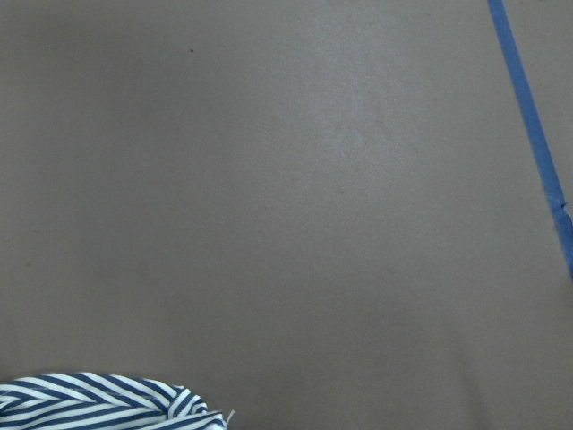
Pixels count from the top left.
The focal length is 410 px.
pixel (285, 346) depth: 238 mm
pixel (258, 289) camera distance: 247 mm
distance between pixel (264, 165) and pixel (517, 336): 179 mm
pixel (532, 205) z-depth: 251 mm
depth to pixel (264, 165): 268 mm
